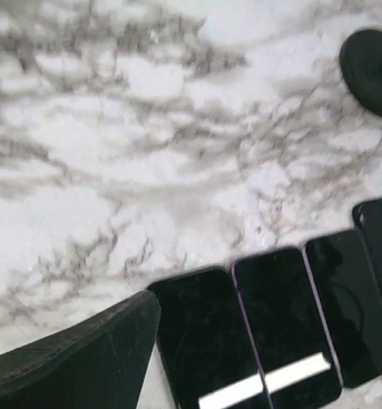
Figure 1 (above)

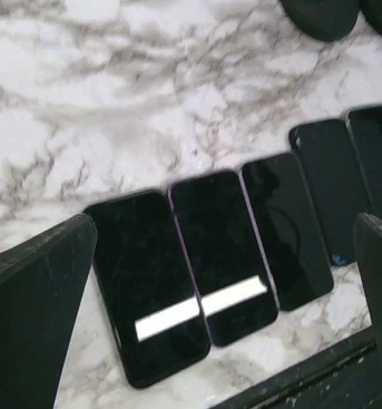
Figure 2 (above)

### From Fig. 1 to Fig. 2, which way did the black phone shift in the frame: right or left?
left

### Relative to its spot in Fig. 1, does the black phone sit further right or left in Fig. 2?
left

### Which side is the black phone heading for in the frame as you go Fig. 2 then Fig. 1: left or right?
right

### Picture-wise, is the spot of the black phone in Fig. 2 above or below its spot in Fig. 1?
above

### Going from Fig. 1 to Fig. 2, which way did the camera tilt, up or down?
down

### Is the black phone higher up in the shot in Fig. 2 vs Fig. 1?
yes

